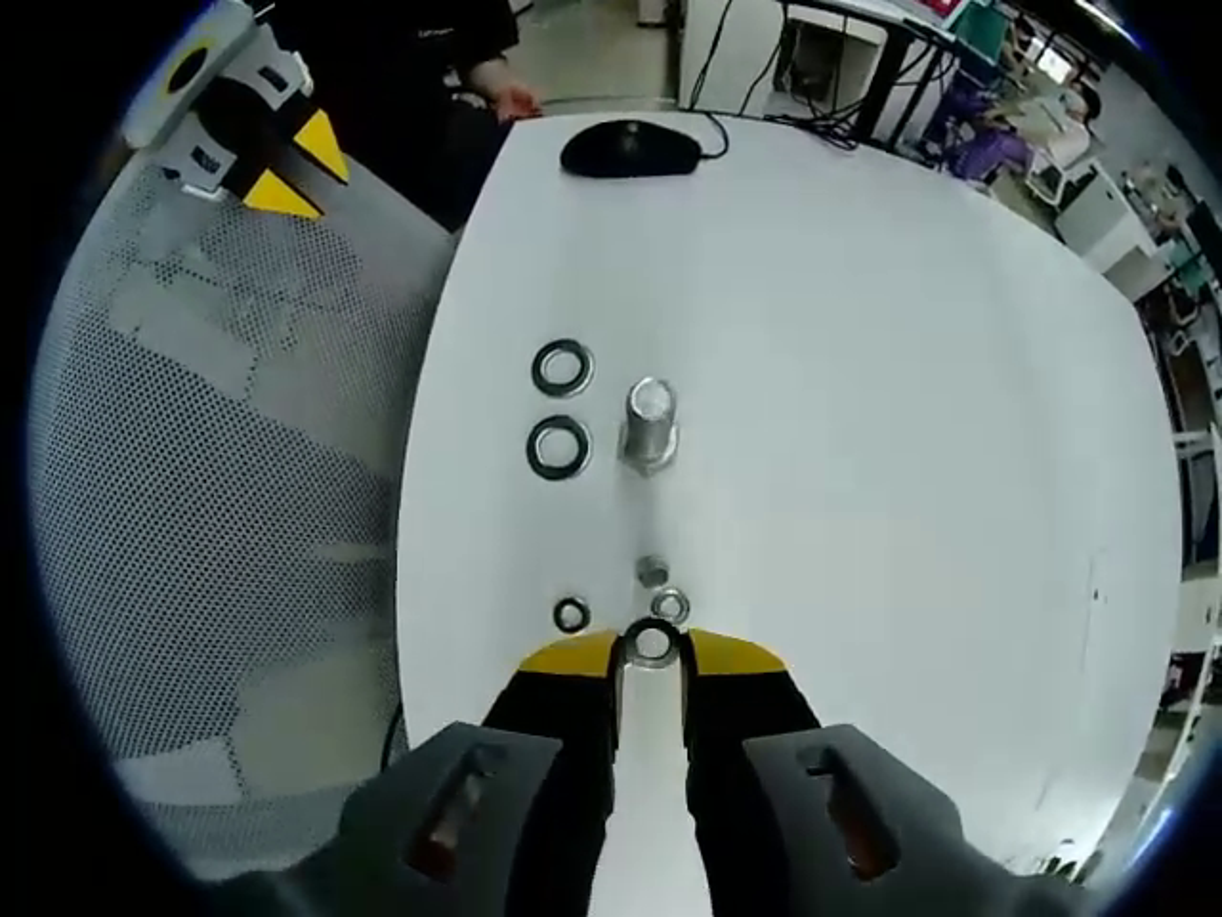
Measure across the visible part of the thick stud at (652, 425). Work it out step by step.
Actual size: about 1.9 cm
Edges: (627, 425), (676, 425)
Apparent size = 676 - 627 = 49 px
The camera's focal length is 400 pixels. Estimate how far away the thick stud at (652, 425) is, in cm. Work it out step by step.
Depth = focal length * actual size / apparent size = 400 * 1.9 / 49 = 15.5 cm
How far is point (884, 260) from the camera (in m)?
0.244
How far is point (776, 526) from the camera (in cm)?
20.0
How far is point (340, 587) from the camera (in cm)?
19.3
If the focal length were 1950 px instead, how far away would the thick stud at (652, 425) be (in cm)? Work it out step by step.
Depth = focal length * actual size / apparent size = 1950 * 1.9 / 49 = 75.6 cm
